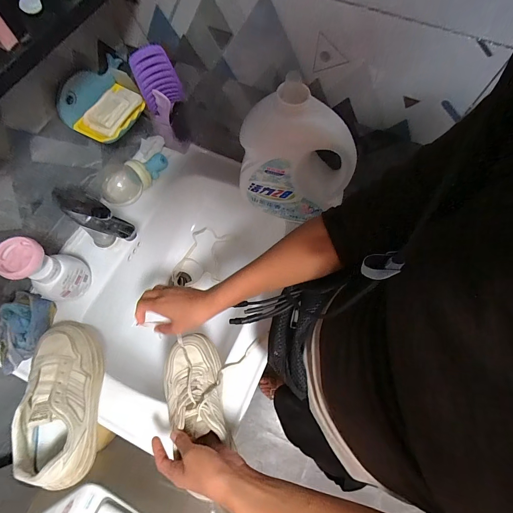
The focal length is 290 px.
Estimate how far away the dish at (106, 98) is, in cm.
51.5
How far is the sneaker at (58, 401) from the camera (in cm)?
46.8
